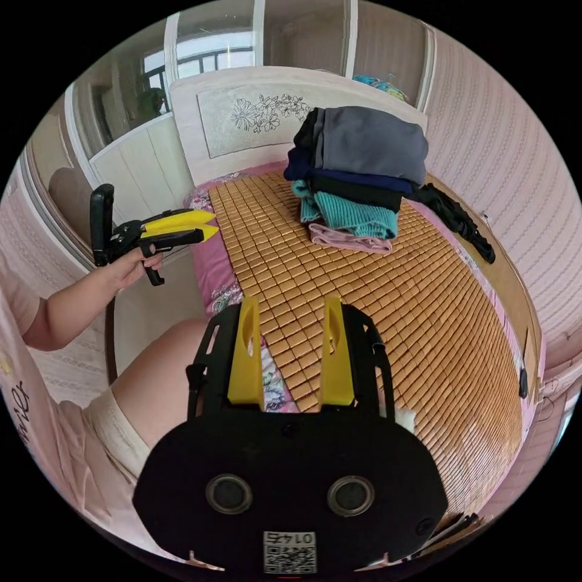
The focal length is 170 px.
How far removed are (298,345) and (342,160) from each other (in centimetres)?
39.8

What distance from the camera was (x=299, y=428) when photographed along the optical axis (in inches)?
1.74

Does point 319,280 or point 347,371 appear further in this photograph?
point 319,280

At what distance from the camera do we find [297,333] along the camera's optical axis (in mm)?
345

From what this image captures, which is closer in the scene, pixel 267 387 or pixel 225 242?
pixel 267 387

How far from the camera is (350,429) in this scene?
0.140ft

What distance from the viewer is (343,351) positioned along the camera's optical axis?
0.250ft

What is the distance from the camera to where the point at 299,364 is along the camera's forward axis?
0.319 m

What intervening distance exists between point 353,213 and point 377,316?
24.7 cm

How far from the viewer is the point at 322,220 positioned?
0.424m

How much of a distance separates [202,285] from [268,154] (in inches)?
29.57

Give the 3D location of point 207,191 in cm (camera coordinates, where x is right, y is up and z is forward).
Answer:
(-36.8, 46.1, 61.1)

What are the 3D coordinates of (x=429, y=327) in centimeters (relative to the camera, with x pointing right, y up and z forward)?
(37.3, -8.3, 36.3)

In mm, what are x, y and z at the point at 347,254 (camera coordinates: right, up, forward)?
(157, 116, 452)

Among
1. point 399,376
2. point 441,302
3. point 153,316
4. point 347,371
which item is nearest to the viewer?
point 347,371

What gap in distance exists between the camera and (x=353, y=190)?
0.332 m

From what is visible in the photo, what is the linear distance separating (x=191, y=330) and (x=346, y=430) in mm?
376

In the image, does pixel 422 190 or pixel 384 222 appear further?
pixel 422 190

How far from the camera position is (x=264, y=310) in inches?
14.44

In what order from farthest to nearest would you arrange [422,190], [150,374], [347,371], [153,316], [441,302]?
[153,316] > [422,190] > [441,302] > [150,374] > [347,371]

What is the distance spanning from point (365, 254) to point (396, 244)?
153mm

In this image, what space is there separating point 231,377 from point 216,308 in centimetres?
34.7

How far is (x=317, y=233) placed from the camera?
44.8cm
